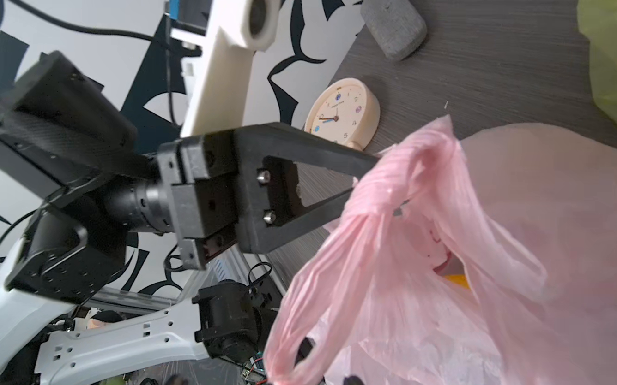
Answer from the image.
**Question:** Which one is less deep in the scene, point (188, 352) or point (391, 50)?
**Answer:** point (188, 352)

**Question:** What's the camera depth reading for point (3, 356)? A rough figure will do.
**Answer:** ~24 cm

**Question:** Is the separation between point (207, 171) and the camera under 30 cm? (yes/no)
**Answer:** yes

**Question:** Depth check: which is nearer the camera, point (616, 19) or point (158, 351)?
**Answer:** point (616, 19)

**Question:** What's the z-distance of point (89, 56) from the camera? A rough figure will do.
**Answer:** ~45 cm

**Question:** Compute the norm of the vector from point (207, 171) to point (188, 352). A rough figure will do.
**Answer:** ~30 cm

